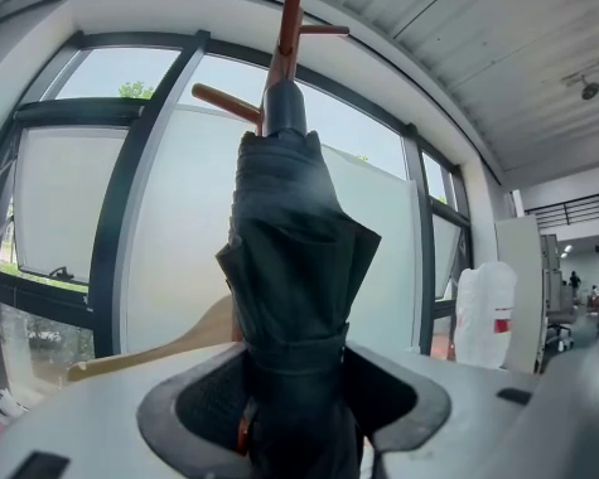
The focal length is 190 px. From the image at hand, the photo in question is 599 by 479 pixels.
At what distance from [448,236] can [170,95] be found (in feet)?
7.065

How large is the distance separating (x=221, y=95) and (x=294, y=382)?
0.246 metres

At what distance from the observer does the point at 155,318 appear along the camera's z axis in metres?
0.583

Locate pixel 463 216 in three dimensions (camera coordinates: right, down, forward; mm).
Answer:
(1542, -231, 1475)

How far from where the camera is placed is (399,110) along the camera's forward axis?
1.210 metres

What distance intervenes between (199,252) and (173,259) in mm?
107

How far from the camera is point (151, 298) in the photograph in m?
0.590

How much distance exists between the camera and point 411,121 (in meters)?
1.284

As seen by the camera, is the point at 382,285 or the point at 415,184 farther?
the point at 415,184

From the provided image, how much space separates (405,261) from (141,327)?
1.434 meters

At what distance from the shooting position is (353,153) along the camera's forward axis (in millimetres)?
1129

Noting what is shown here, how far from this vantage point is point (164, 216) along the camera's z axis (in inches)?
25.57

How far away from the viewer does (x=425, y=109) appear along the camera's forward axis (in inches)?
44.47

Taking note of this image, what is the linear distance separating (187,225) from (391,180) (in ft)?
4.027

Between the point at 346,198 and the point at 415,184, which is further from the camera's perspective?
the point at 415,184

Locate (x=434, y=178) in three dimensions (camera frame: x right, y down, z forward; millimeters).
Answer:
(1274, -585, 1551)

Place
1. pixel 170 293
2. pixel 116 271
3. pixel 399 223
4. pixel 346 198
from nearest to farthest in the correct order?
pixel 116 271 → pixel 170 293 → pixel 346 198 → pixel 399 223

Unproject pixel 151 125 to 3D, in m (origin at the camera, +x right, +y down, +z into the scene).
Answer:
(-0.577, -0.460, 0.569)

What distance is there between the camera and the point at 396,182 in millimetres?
1212

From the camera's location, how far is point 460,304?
25.51 inches

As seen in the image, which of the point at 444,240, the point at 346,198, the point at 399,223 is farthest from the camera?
the point at 444,240

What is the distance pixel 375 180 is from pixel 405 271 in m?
0.611

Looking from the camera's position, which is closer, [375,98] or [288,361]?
[288,361]
